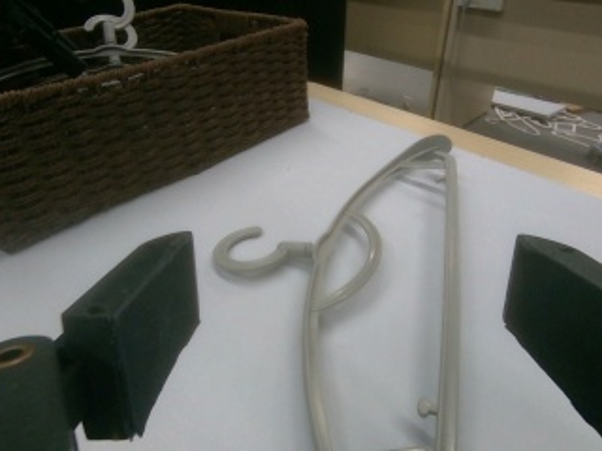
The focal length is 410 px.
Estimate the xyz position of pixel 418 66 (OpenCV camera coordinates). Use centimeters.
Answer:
(52.8, -71.3, 181.3)

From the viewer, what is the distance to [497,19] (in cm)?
147.6

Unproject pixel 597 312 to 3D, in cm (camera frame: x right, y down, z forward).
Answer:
(5.4, 1.6, 7.2)

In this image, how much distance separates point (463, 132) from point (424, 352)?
1.269 feet

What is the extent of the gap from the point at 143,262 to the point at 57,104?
1.032 feet

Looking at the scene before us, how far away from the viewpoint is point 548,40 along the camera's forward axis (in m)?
1.388

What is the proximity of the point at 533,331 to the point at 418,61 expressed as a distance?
1.928 meters

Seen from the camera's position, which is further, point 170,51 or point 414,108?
point 414,108

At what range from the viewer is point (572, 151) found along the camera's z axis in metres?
1.807

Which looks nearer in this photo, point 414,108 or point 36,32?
point 36,32

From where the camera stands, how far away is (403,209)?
1.255 feet

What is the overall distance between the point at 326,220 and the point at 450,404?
20.1cm

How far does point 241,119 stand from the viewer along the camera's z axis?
1.535ft

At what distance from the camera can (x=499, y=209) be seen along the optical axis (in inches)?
14.78

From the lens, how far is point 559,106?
2.131 metres

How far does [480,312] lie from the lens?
0.919 feet

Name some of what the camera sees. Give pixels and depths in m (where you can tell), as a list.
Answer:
- grey hanger (452, 282)
- basket (132, 121): 0.377 m

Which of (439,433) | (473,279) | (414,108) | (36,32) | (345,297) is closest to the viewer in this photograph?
(439,433)
